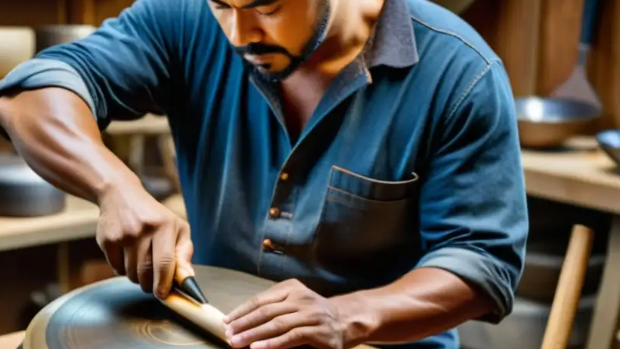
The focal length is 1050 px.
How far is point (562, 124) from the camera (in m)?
3.785
